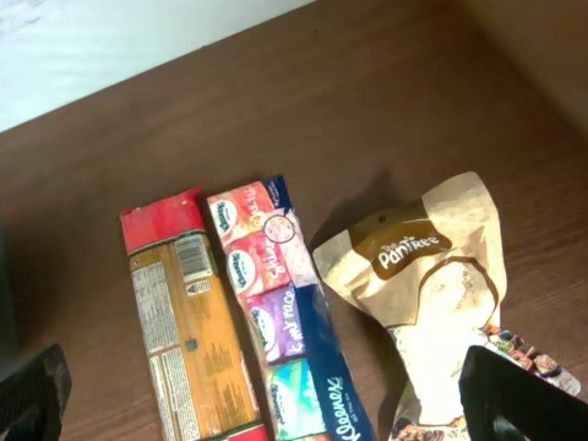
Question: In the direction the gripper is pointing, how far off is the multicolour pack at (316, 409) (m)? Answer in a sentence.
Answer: Ignoring sideways offset, the multicolour pack at (316, 409) is ahead of the fingertips along the approach axis by 0.126 metres.

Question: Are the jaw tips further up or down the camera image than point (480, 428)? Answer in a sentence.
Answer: In the camera image, the jaw tips appear further up.

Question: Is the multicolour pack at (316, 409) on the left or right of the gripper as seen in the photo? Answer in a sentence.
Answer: The lateral correction needed for the multicolour pack at (316, 409) is to the right.

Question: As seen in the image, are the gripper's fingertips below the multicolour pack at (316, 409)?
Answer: No.

